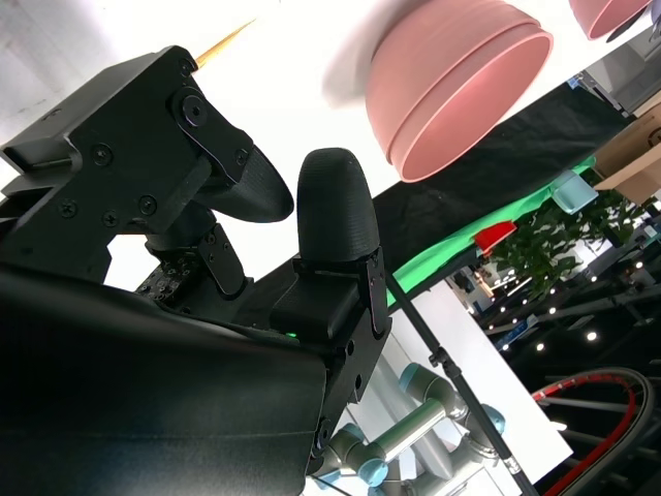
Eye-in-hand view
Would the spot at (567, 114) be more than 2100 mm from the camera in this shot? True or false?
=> False.
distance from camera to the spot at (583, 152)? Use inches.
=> 35.3 in.
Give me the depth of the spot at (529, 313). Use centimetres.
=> 439.6 cm.
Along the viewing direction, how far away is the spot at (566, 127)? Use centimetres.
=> 90.6 cm.
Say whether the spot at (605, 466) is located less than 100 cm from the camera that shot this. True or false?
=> False.
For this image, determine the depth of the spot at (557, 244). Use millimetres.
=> 3119 mm.
